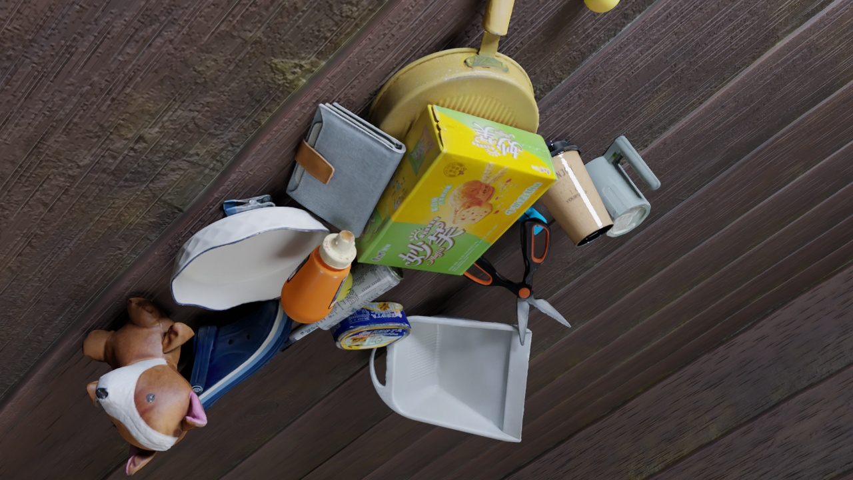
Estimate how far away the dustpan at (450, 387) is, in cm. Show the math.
Edges: (370, 376), (527, 376)
True size ~ 28.2 cm
Apparent size = 527 - 370 = 157 px
Focal length ~ 610 px
Distance from the camera = focal length * true size / apparent size = 610 * 28.2 / 157 = 109.6 cm
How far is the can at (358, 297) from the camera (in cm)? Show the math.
Edges: (316, 325), (400, 269)
True size ~ 15.0 cm
Apparent size = sqrt((400 - 316)**2 + (325 - 269)**2) = 101 px
Distance from the camera = focal length * true size / apparent size = 610 * 15.0 / 101 = 90.6 cm
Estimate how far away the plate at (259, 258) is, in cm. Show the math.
Edges: (173, 269), (328, 234)
True size ~ 19.3 cm
Apparent size = sqrt((328 - 173)**2 + (269 - 234)**2) = 159 px
Distance from the camera = focal length * true size / apparent size = 610 * 19.3 / 159 = 74.0 cm
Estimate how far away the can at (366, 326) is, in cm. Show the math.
Edges: (334, 341), (405, 313)
True size ~ 12.9 cm
Apparent size = sqrt((405 - 334)**2 + (341 - 313)**2) = 76 px
Distance from the camera = focal length * true size / apparent size = 610 * 12.9 / 76 = 103.5 cm
